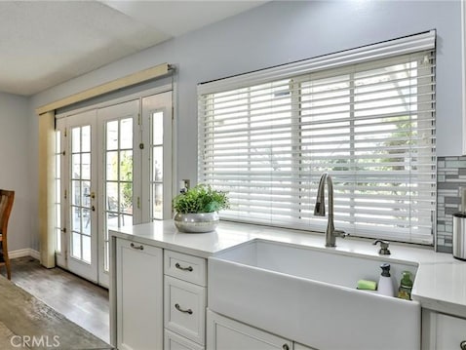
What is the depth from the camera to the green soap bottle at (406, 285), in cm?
125.0
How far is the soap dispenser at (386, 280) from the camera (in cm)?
128.1
